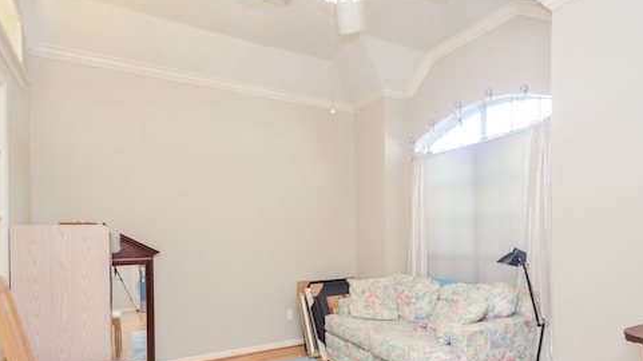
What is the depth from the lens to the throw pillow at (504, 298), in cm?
298.2
